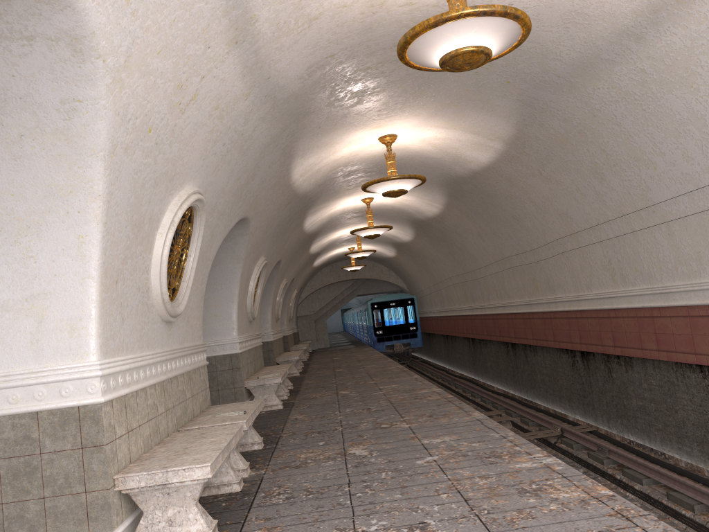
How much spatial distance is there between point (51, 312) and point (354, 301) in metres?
61.2

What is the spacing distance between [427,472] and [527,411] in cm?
711

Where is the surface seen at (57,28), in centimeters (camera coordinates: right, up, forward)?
(-140, 112, 289)

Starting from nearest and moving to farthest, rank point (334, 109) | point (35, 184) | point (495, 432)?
1. point (35, 184)
2. point (495, 432)
3. point (334, 109)

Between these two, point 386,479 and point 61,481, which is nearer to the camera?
point 61,481

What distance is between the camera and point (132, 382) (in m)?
4.43

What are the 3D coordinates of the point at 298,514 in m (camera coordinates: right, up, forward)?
(-0.39, -1.72, 4.26)

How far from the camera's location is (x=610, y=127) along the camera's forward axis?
22.7 feet

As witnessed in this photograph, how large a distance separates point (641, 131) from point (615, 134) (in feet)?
1.36

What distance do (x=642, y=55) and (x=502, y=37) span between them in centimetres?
195

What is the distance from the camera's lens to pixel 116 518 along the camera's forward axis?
12.5 ft

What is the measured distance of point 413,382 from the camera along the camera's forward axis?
36.6 ft

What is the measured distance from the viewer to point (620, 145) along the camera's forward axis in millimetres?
7050

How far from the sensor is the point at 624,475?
750cm

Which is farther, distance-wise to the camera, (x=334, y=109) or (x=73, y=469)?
(x=334, y=109)

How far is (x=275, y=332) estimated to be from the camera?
1691cm

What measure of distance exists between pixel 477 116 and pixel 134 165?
5.49m

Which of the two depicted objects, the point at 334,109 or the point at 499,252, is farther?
the point at 499,252

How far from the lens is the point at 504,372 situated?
15358 millimetres

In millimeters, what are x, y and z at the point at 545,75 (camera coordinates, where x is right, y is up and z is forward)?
(2094, 2079, 6716)

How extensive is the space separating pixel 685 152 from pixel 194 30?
495cm

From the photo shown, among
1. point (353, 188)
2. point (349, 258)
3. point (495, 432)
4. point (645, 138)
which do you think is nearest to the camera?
point (495, 432)

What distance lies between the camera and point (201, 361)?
686cm
